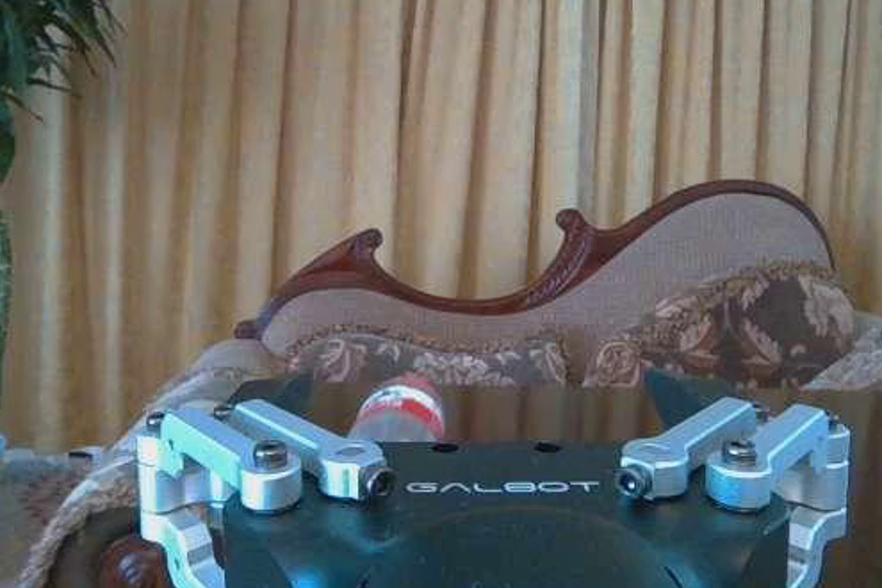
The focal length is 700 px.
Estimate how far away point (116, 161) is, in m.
2.303
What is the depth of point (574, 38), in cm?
245.2
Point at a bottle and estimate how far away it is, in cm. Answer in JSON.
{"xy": [400, 410], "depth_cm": 48.5}
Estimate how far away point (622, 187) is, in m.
2.557
